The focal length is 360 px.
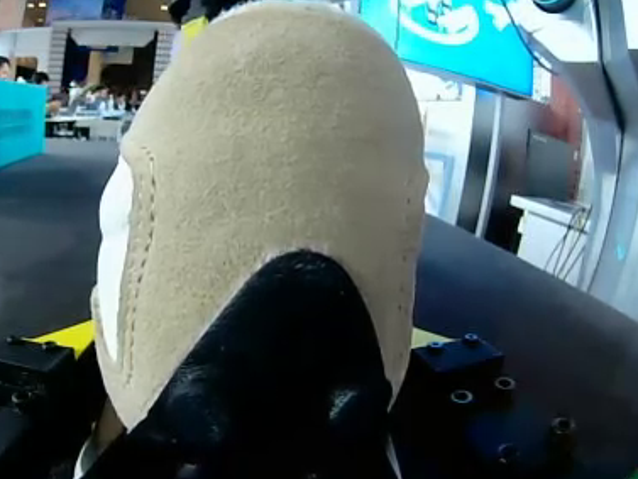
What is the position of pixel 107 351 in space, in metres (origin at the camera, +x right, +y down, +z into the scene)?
(-0.041, 0.024, 0.061)

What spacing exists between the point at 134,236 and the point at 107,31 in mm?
6727

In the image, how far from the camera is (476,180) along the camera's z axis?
196.4 cm

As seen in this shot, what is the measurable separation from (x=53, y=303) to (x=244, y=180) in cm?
16.3

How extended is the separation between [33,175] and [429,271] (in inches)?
19.78

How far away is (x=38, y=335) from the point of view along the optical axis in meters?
0.12

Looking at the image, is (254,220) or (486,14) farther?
(486,14)

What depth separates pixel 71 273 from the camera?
18.2cm

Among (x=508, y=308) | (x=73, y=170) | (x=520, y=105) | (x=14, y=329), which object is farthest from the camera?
(x=520, y=105)

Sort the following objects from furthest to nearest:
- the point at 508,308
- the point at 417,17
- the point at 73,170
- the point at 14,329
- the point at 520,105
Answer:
the point at 520,105, the point at 417,17, the point at 73,170, the point at 508,308, the point at 14,329

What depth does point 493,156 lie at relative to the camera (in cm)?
180.9

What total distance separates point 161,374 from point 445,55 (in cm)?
173.4

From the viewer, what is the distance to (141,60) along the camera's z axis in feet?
16.00

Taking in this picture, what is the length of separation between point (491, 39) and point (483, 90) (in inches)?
12.58

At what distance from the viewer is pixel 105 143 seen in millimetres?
772

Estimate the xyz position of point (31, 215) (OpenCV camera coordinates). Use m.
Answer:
(-0.254, -0.012, 0.245)

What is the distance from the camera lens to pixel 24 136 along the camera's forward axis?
0.44m

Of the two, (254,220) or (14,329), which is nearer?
(254,220)

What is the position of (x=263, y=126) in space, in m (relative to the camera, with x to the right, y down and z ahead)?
(-0.008, -0.018, 0.053)

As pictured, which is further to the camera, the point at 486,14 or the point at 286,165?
the point at 486,14

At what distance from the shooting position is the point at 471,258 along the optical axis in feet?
1.11

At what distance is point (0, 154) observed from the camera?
366mm

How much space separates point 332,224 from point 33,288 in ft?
0.62
